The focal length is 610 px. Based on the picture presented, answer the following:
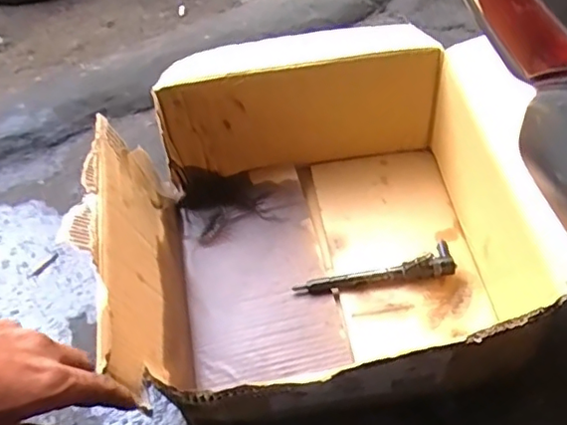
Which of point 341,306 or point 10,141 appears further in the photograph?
point 10,141

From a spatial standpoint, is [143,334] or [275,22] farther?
[275,22]

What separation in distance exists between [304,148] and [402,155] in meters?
0.163

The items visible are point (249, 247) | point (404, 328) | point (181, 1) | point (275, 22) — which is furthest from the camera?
point (181, 1)

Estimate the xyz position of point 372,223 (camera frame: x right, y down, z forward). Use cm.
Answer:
(13.3, 1.6, 91.0)

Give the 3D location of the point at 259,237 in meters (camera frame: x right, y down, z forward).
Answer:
(-0.036, 0.038, 0.918)

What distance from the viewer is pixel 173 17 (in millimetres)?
1311

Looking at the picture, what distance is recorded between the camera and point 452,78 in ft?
2.872

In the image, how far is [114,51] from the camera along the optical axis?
1.165 m

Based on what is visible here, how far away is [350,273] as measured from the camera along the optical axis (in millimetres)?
857

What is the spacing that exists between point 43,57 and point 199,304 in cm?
65.7

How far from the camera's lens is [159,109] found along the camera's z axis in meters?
0.868

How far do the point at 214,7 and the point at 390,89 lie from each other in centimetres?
55.5

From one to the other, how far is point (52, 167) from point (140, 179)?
23.1cm

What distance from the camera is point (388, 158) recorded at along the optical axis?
0.991 meters

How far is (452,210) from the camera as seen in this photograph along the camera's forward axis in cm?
91.4

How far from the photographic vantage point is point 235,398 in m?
0.652

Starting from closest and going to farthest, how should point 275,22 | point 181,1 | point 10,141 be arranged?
point 10,141 < point 275,22 < point 181,1

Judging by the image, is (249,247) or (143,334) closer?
(143,334)

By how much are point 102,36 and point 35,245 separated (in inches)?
21.16

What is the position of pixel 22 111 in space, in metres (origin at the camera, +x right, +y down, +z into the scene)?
(-0.447, -0.172, 1.065)

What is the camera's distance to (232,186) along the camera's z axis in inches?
38.21

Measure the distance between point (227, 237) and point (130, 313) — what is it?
0.850 ft
